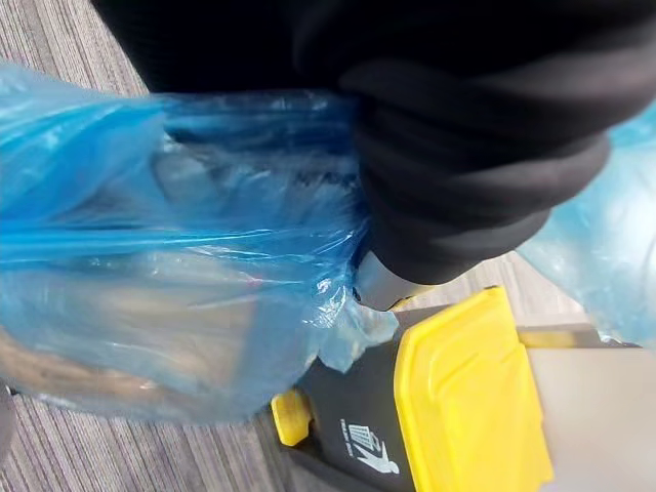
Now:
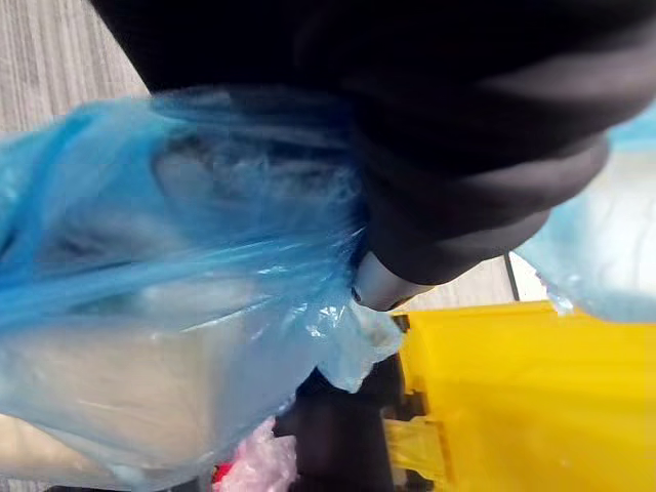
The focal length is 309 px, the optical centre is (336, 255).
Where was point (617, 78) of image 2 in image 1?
on the gripper
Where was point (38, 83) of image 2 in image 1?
hidden
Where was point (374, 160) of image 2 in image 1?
on the gripper
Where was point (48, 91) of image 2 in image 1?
hidden
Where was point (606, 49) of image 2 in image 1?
on the gripper
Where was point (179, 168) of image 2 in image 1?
moved
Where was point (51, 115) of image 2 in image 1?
hidden
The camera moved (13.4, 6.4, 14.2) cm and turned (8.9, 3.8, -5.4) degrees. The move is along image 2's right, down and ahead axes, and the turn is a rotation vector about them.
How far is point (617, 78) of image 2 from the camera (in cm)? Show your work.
Match in image 1: it moves with the camera, so can't triangulate
Estimated depth ~ 4.2 cm
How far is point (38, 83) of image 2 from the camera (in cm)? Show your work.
Match in image 1: hidden, so can't triangulate
Estimated depth ~ 51.1 cm
